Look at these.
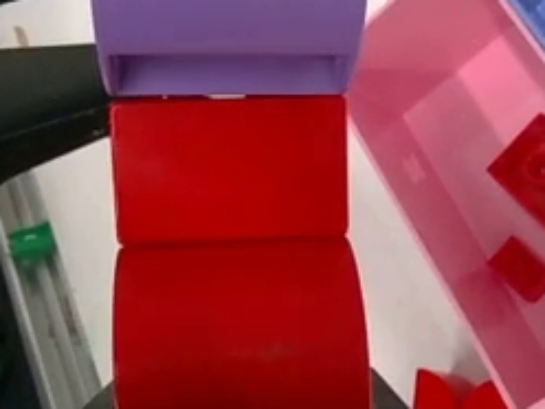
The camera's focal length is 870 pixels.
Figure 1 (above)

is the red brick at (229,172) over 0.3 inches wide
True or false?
true

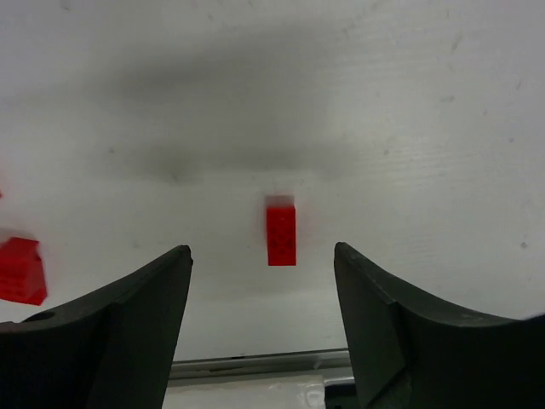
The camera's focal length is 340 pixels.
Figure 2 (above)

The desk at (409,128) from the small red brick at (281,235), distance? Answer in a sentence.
distance from the desk at (409,128) to the small red brick at (281,235) is roughly 3.3 inches

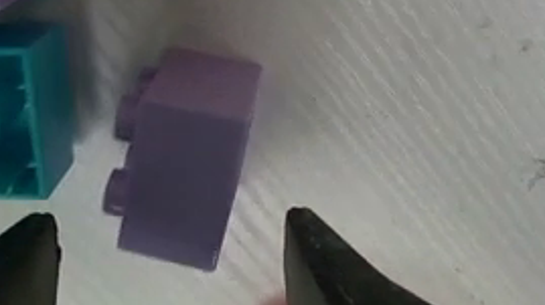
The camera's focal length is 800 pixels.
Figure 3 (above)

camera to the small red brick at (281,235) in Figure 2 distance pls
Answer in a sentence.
Looking through the camera, the small red brick at (281,235) in Figure 2 is about 7.2 inches away.

